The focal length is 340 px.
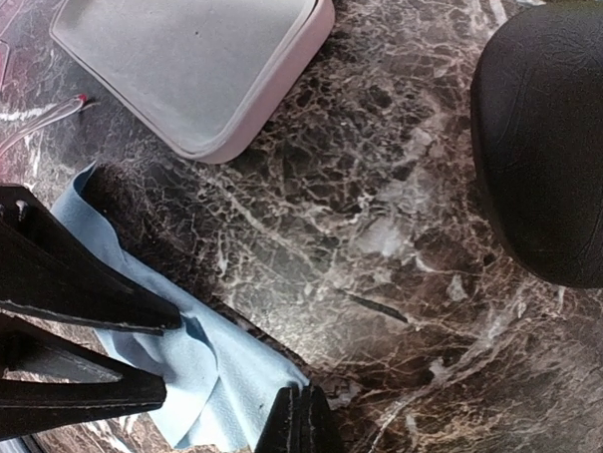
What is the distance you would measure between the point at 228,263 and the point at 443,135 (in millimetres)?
75

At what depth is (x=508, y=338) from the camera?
0.077 meters

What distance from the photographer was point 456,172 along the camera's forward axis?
0.083 metres

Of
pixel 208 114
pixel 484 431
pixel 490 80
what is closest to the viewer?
pixel 490 80

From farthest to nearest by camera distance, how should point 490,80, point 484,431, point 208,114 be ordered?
point 208,114
point 484,431
point 490,80

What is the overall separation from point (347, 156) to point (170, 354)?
3.47 inches

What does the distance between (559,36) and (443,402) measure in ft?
0.308

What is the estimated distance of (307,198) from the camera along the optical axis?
0.321 feet

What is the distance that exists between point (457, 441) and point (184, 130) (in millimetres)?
129

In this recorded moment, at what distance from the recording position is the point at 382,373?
3.51 inches

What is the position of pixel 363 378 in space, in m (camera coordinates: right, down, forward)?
(0.018, 0.044, 0.091)

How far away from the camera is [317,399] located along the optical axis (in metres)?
0.082

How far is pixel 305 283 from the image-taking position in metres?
0.098

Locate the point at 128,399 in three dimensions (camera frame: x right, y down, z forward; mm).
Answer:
(-53, 53, 86)

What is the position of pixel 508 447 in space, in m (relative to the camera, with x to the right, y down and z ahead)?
(0.062, 0.066, 0.074)

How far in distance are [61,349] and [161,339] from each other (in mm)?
38

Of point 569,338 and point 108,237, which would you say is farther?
point 108,237

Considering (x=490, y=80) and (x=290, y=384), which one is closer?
(x=490, y=80)

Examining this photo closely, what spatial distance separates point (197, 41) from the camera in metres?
0.111

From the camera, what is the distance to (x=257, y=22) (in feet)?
0.331

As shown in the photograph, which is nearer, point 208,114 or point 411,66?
point 411,66

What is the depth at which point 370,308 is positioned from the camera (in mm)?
91

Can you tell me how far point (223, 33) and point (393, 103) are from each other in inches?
2.57
